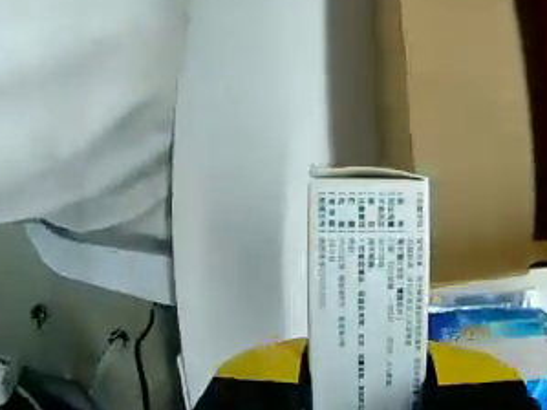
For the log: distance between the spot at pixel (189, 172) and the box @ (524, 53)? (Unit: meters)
I get 0.281 meters.

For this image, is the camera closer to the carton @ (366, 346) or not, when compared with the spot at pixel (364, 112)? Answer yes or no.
yes

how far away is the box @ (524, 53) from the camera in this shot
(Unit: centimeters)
24.6 centimeters or so.

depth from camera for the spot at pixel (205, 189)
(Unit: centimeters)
27.4 centimeters.

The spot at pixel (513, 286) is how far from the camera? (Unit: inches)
Somewhere near 10.1 inches.

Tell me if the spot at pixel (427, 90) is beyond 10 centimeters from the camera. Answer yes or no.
yes

